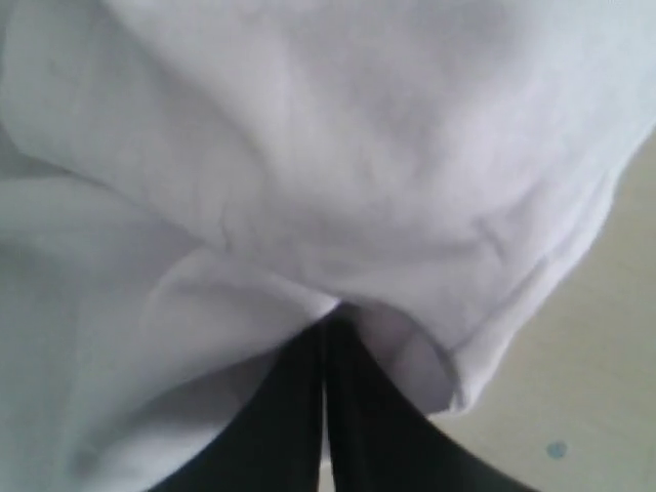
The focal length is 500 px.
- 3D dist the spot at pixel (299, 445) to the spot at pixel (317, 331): 3.9 centimetres
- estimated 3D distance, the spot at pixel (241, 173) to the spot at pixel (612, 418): 9.8 centimetres
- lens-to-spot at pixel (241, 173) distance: 9.7 centimetres
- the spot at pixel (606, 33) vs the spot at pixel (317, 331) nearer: the spot at pixel (606, 33)
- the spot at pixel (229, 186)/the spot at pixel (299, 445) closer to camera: the spot at pixel (299, 445)
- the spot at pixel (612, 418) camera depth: 11.4 centimetres
